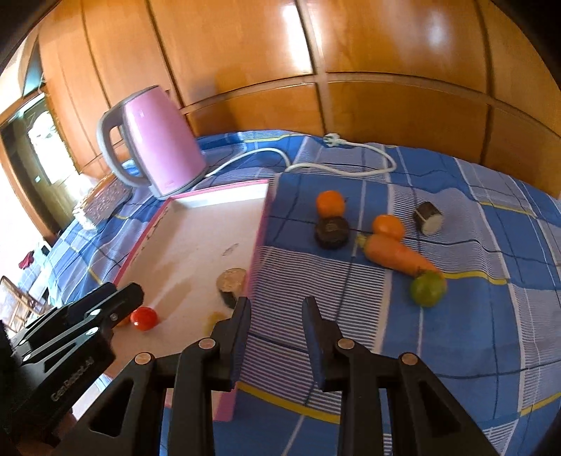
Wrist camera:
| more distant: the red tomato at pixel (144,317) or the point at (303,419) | the red tomato at pixel (144,317) |
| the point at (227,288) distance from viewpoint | 18.5cm |
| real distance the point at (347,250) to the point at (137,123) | 41.3cm |
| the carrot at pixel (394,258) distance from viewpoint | 18.4cm |
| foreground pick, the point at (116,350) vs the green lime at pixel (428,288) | the green lime at pixel (428,288) |
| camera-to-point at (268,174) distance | 33.3cm |
